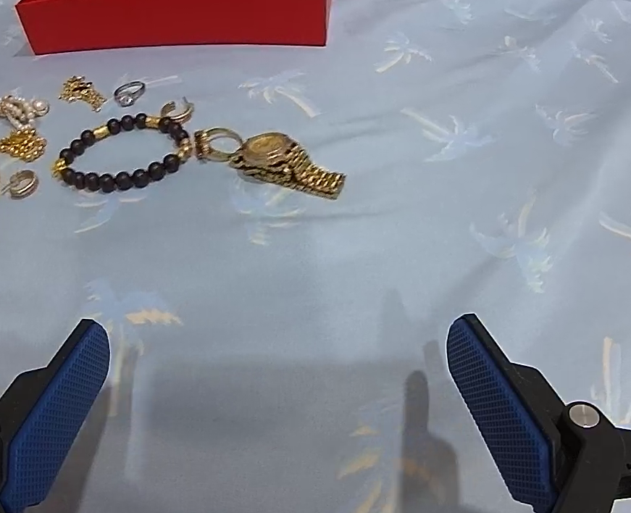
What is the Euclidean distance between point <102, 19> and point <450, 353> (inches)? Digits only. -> 12.0
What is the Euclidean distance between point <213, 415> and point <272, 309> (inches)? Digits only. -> 1.7
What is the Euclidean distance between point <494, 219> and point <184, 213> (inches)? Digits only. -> 5.2
